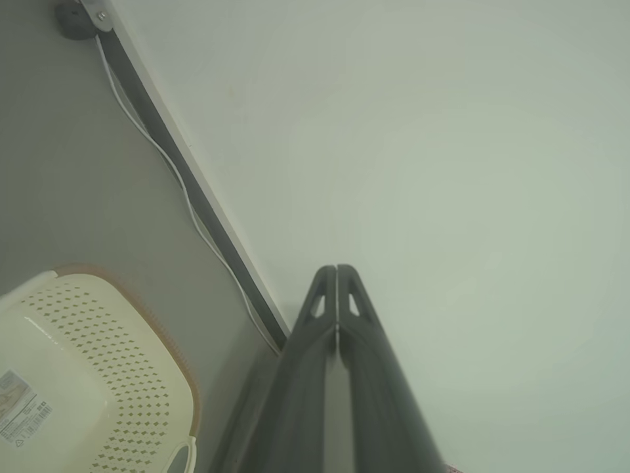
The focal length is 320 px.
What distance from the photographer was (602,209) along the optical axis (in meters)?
0.57

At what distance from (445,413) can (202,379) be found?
0.81 meters

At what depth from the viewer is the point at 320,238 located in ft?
2.50

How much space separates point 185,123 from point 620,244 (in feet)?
3.06

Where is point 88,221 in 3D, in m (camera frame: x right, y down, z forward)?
(-0.367, -0.025, 0.545)

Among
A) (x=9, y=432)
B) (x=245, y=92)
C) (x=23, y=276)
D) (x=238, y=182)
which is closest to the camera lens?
(x=9, y=432)

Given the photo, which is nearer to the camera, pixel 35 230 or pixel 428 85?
pixel 35 230

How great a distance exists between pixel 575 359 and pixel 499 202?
1.745ft

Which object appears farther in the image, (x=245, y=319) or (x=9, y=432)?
(x=245, y=319)

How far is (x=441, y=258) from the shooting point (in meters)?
0.71

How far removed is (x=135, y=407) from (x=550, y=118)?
819mm

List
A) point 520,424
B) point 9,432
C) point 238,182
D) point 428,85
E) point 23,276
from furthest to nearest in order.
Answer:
1. point 520,424
2. point 238,182
3. point 428,85
4. point 23,276
5. point 9,432

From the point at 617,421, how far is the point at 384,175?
3.519 feet

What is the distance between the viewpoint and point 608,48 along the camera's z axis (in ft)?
1.47

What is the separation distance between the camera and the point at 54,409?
423 mm

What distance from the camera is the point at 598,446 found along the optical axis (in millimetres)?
928

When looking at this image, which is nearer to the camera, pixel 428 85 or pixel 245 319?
pixel 428 85

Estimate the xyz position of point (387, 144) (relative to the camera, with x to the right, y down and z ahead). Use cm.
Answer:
(14.1, -17.6, 61.3)

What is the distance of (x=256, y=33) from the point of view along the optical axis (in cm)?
57.0

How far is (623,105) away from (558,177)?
0.480 ft

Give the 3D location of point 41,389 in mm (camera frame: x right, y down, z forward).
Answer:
(-353, 197, 417)

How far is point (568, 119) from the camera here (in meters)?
0.51

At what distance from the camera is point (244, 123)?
26.07 inches
